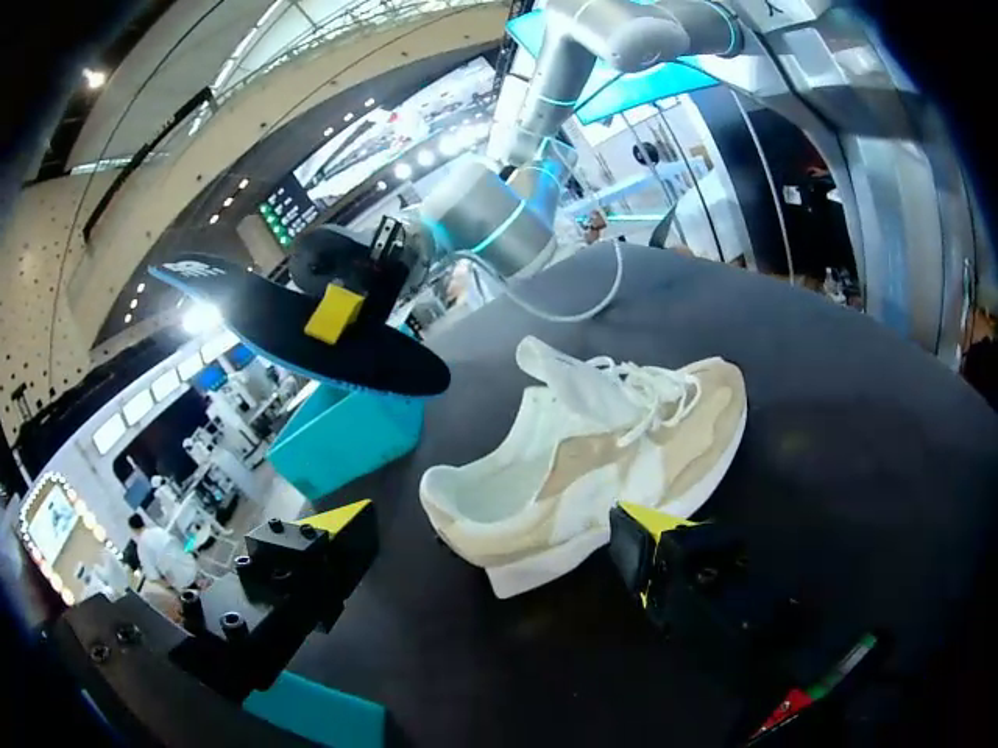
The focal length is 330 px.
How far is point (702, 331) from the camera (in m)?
0.375
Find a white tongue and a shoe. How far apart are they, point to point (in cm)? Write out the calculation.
White tongue: at (590, 393), depth ≈ 19.0 cm
Shoe: at (615, 432), depth ≈ 19.5 cm
Offset in the image plane ≈ 3.1 cm
Depth offset = 19.5 - 19.0 = 0.5 cm
Total distance = √(offset in the image plane² + depth offset²) = √(3.1² + 0.5²) = 3.1 cm
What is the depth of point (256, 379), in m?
5.207
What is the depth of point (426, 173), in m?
5.400
